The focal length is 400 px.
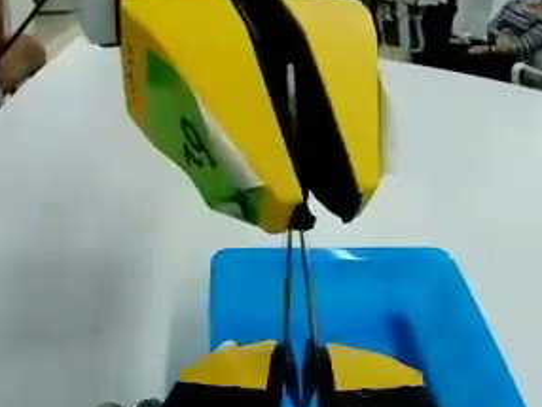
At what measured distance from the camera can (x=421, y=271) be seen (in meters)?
0.20

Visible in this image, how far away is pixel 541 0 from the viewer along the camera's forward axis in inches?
62.08

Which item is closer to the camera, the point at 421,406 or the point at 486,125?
the point at 421,406

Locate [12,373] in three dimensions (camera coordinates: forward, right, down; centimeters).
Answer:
(16.2, -13.5, 9.1)

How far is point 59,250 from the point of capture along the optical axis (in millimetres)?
233

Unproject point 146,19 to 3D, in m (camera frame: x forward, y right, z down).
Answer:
(0.061, -0.022, -0.031)

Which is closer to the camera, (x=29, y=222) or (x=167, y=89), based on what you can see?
(x=167, y=89)

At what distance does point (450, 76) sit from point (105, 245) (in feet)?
2.00

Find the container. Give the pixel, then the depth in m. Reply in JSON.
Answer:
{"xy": [387, 309], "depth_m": 0.215}

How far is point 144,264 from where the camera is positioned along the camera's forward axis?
23.7 centimetres

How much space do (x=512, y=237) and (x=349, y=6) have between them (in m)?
0.29

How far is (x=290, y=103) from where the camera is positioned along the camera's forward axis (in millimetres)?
70

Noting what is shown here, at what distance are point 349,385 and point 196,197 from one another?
0.22 m

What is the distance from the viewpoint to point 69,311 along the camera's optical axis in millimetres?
201

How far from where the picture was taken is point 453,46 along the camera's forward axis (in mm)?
1950

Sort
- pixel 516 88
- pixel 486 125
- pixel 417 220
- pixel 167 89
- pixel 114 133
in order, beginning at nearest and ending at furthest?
pixel 167 89 < pixel 417 220 < pixel 114 133 < pixel 486 125 < pixel 516 88

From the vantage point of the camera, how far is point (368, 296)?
0.683 ft

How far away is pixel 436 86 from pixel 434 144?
0.712 ft
